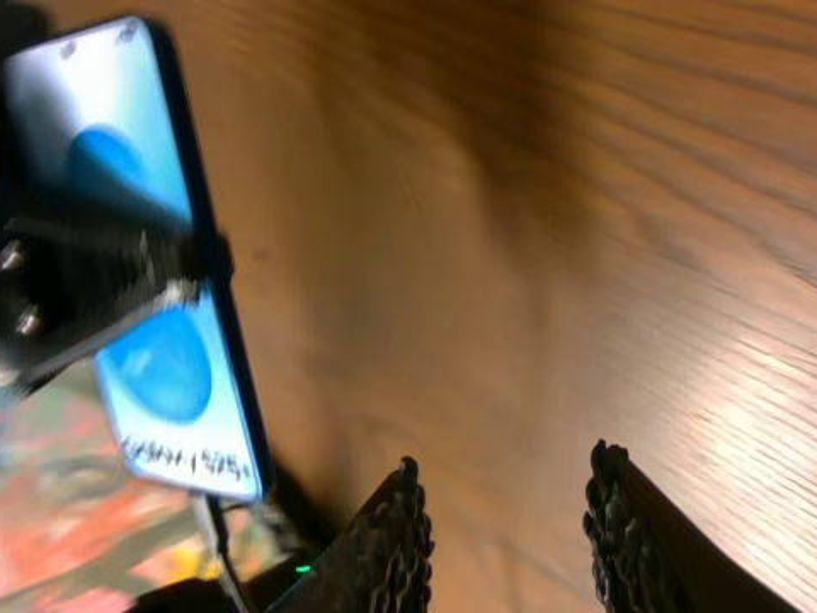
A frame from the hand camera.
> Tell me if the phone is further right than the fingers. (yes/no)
no
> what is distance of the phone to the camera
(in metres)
0.162 m
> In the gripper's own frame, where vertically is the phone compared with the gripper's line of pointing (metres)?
0.057 m up
